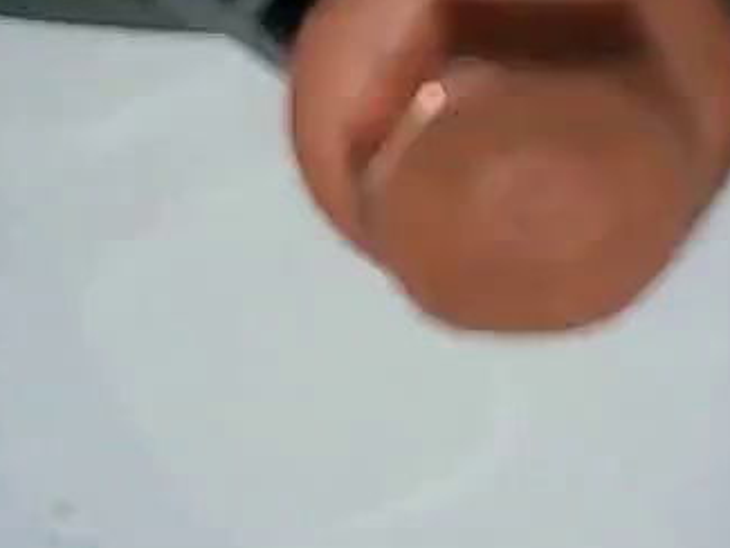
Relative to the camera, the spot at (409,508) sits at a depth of 267 millimetres.
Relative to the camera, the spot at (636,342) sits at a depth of 304 millimetres.
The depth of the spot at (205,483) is 254 millimetres.
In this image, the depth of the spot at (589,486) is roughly 284 millimetres.
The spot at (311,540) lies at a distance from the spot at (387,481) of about 26 millimetres.
